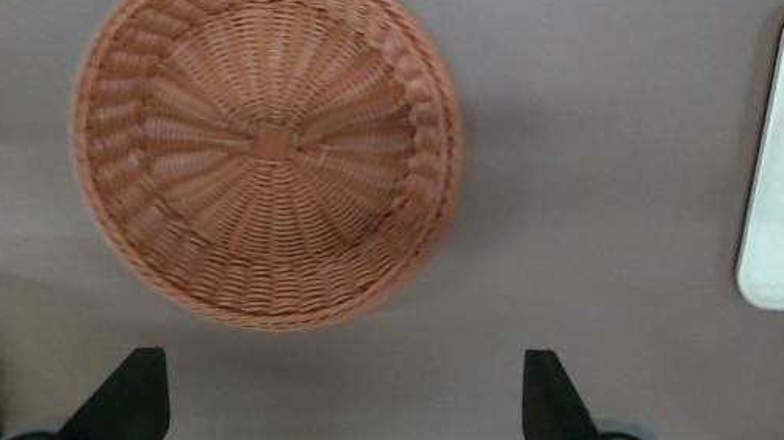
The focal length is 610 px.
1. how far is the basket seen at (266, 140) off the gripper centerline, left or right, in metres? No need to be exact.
0.09 metres left
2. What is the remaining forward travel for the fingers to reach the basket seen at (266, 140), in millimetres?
approx. 336 millimetres
